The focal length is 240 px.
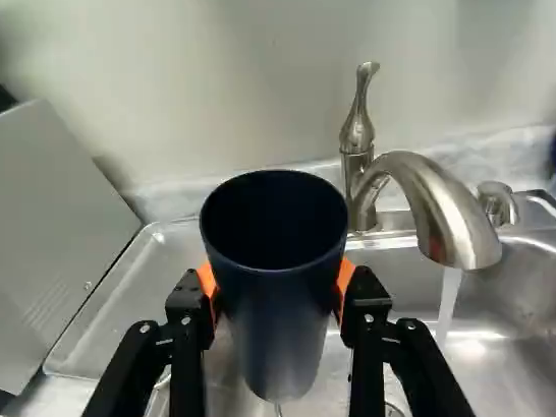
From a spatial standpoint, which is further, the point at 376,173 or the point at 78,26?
the point at 78,26

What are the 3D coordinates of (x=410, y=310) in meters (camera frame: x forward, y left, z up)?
(0.470, -0.257, -0.199)

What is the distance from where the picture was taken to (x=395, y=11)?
1.099 feet

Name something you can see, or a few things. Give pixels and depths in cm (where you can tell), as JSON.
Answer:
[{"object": "curved faucet", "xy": [438, 209], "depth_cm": 18.1}, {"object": "metal tray", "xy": [107, 300], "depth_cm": 45.1}, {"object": "dark navy cup", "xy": [282, 304]}, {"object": "steel sink", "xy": [541, 366], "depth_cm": 36.0}]

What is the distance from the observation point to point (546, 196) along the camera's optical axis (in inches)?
15.87

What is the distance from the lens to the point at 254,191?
140 mm

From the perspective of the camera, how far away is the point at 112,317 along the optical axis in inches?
16.74

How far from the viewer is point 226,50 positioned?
38.4cm

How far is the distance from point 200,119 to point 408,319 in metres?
0.46

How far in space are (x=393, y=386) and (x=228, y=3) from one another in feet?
2.17

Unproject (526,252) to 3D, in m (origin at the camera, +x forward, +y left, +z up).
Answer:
(0.355, -0.366, -0.065)

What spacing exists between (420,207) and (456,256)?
4.2 cm

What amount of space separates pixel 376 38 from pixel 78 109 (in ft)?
1.79

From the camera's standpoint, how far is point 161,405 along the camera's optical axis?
0.29 metres

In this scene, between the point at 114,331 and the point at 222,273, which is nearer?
the point at 222,273

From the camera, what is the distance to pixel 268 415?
0.43 meters

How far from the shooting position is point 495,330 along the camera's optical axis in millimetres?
429
